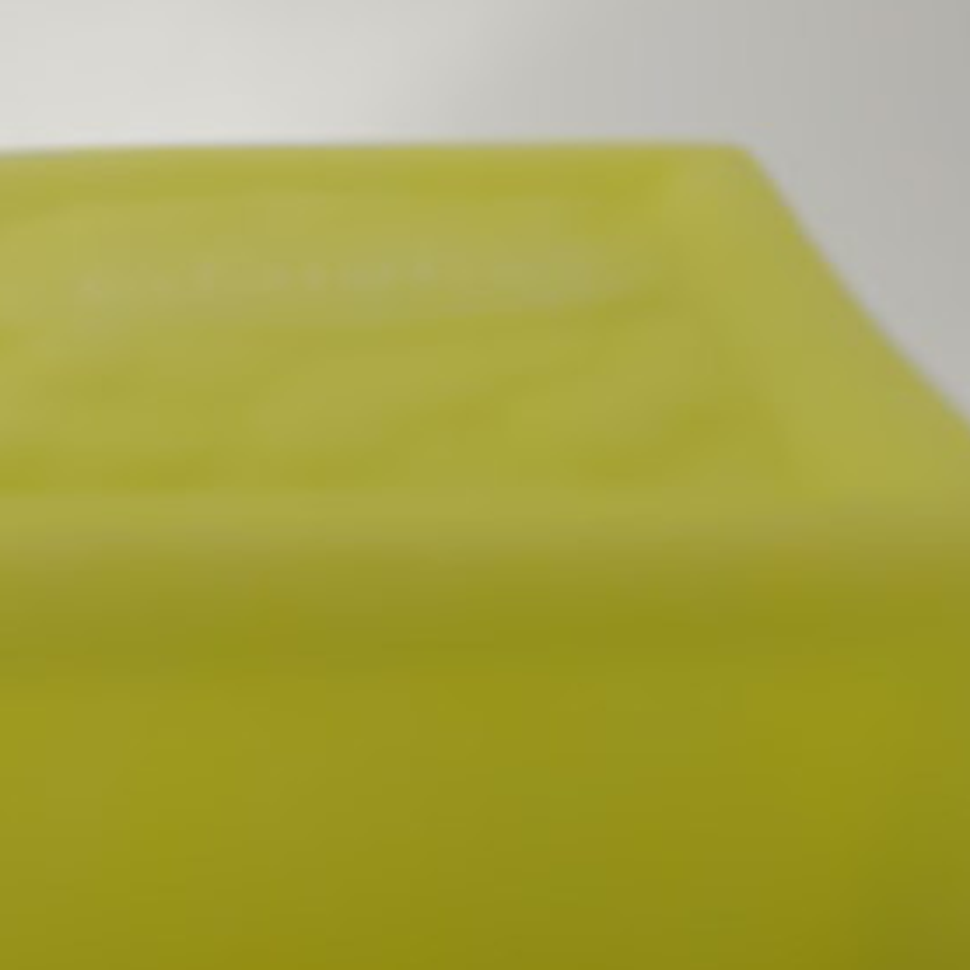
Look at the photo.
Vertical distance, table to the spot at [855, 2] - 0.0 centimeters
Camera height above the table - 29.0 centimeters
